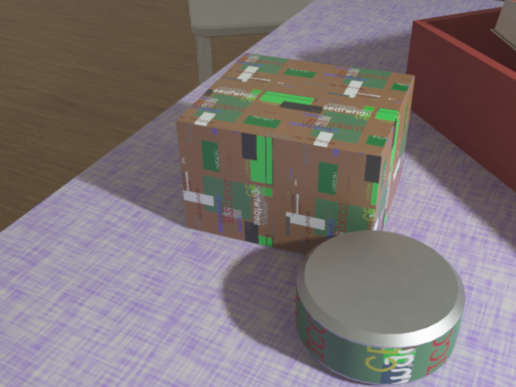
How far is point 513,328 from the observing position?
1.086 feet

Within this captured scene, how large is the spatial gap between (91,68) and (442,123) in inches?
85.46

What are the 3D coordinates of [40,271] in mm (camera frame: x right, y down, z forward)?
(-132, 47, 375)

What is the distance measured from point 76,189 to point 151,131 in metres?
0.09

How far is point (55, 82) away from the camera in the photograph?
2.36m

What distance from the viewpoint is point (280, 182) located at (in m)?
0.36

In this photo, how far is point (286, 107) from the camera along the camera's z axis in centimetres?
37.1

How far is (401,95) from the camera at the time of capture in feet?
1.25

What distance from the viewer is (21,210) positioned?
1686mm

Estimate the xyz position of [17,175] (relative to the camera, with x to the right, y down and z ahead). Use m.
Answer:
(-0.712, -0.054, 1.830)

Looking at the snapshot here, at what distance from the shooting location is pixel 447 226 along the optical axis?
0.40m

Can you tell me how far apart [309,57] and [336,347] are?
15.97 inches

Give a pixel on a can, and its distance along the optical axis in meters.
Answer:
[378, 306], 0.297 meters

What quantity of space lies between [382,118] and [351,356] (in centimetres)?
14.0

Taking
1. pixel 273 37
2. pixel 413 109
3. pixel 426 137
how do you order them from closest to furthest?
pixel 426 137
pixel 413 109
pixel 273 37

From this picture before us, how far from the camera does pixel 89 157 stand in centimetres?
190.6

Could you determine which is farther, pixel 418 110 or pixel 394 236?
pixel 418 110

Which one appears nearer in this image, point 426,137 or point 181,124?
point 181,124
